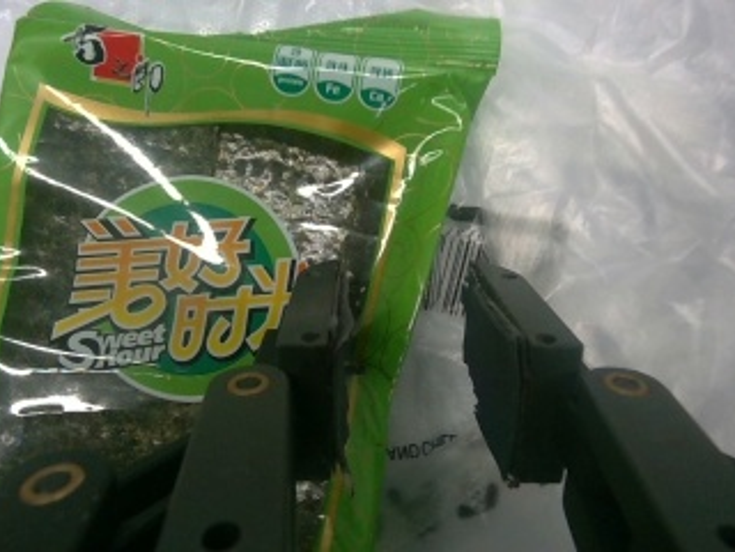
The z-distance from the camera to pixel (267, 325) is 10.8 centimetres.
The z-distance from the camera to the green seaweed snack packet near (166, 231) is 11.1 centimetres.
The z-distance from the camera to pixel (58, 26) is 11.2 centimetres.
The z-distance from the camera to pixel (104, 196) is 11.1 centimetres.
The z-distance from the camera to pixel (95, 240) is 11.1 centimetres.
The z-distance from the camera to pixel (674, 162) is 10.3 centimetres.
